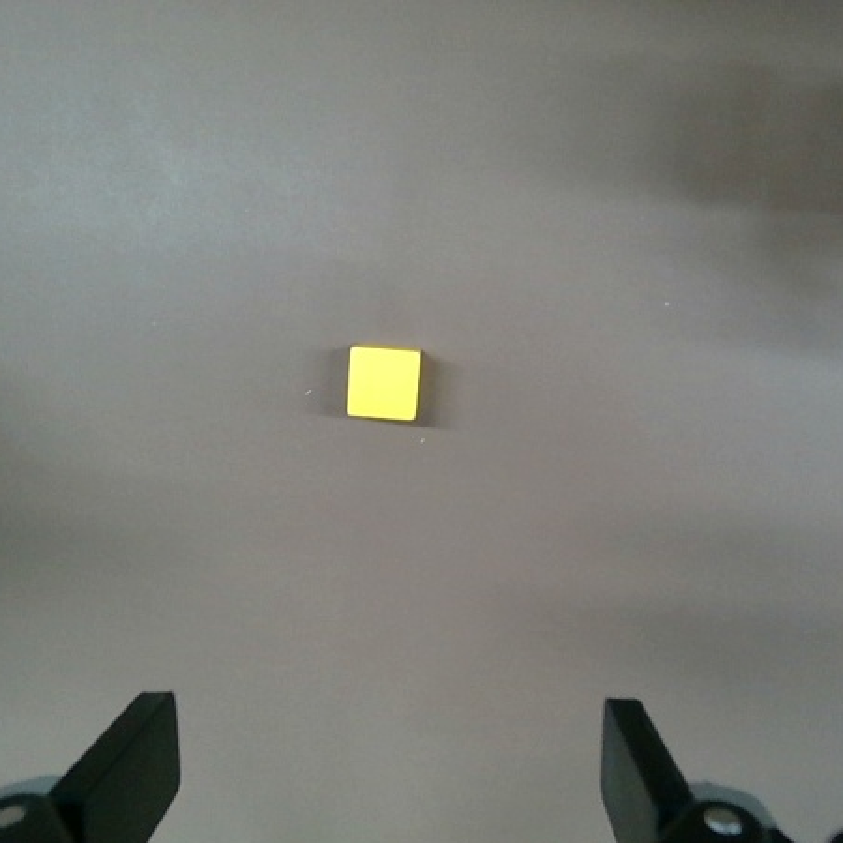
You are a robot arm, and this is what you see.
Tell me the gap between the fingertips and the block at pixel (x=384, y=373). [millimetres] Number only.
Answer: 375
